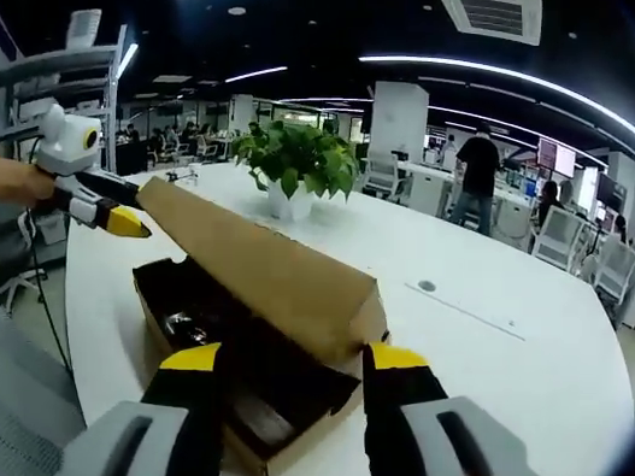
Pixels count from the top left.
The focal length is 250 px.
Checking: how far is the spot at pixel <391, 151> from my camera right now? -> 534.0 cm
The spot at pixel <164, 244> is how far from the camera? -> 53.1 cm
At what distance from the camera does the spot at pixel <309, 115> appear? -> 579.9 cm
